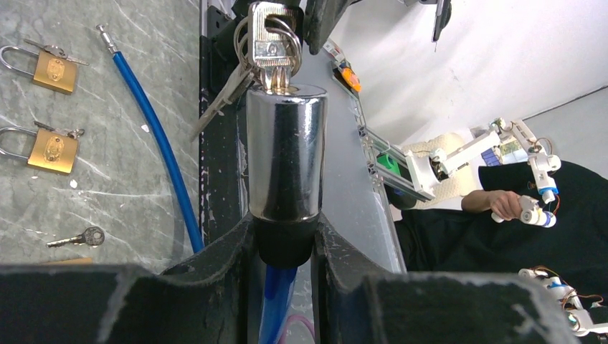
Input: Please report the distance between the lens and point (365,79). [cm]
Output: 141 centimeters
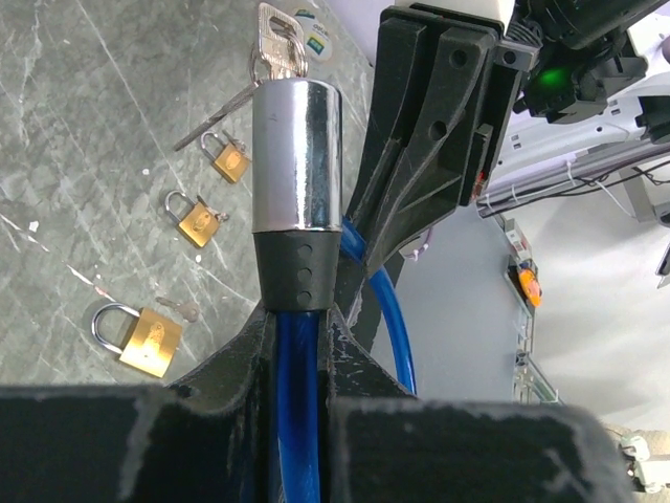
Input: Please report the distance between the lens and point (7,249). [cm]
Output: 32 centimeters
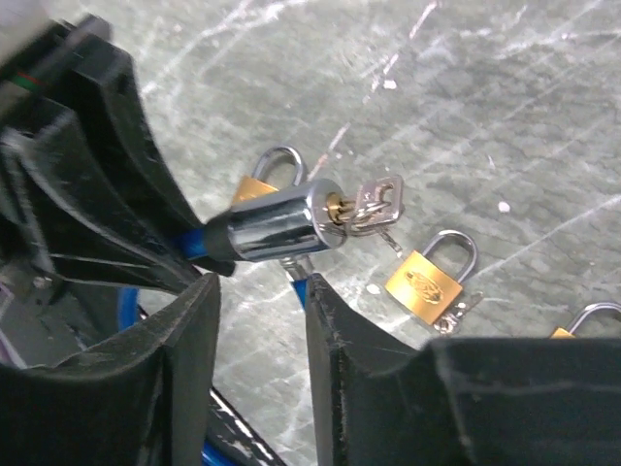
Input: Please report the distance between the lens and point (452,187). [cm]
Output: 28 centimeters
